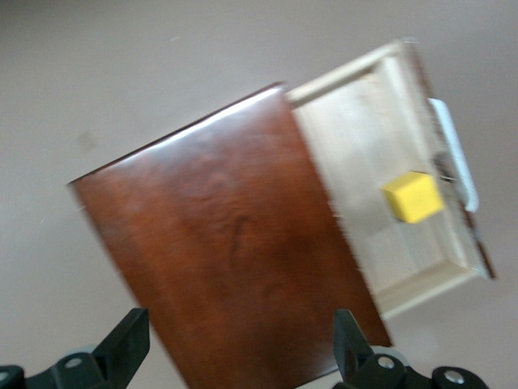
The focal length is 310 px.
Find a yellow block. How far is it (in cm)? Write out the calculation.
Position in the image: (413, 194)
Opposite edges: (392, 208), (436, 185)
Apparent size = √((436 − 392)² + (208 − 185)²) = 50 px
Real size ≈ 6.2 cm
Depth = focal length × real size ÷ apparent size = 310 × 6.2 ÷ 50 = 38.4 cm
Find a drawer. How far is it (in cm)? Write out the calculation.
Position in the image: (369, 123)
Opposite edges: (348, 63), (440, 293)
Apparent size = √((440 − 348)² + (293 − 63)²) = 248 px
Real size ≈ 32.6 cm
Depth = focal length × real size ÷ apparent size = 310 × 32.6 ÷ 248 = 40.8 cm
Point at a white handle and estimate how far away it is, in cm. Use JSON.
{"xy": [466, 184], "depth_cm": 38.5}
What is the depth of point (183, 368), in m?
0.38
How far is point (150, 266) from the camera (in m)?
0.36
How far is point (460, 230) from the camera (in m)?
0.41
